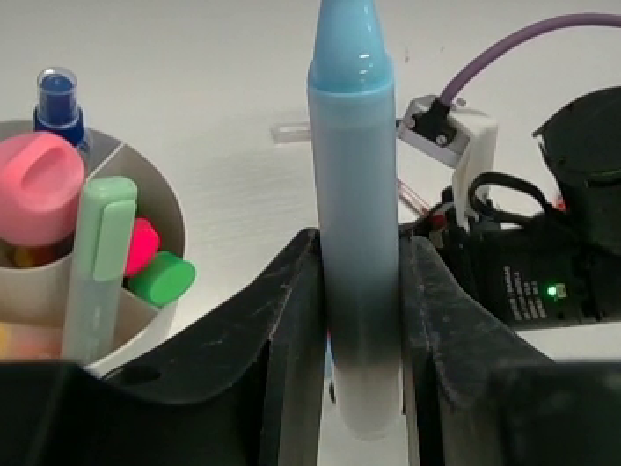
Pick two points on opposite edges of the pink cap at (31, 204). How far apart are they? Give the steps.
Actual span ≈ 4.9 cm
Edges: (31, 132), (31, 247)
Span in pixels = 247 - 132 = 115 px
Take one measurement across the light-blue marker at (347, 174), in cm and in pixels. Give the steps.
Actual span ≈ 1.4 cm
Edges: (316, 176), (395, 171)
Span in pixels = √((395 - 316)² + (176 - 171)²) = 79 px
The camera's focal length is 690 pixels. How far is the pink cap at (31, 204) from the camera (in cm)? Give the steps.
Distance from the camera = focal length · actual span / span in pixels = 690 · 4.9 / 115 = 29.4 cm
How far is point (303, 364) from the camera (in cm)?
7.9
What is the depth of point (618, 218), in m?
0.295
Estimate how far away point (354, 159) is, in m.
0.115
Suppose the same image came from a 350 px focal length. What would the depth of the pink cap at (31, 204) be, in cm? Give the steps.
Distance from the camera = focal length · actual span / span in pixels = 350 · 4.9 / 115 = 14.9 cm
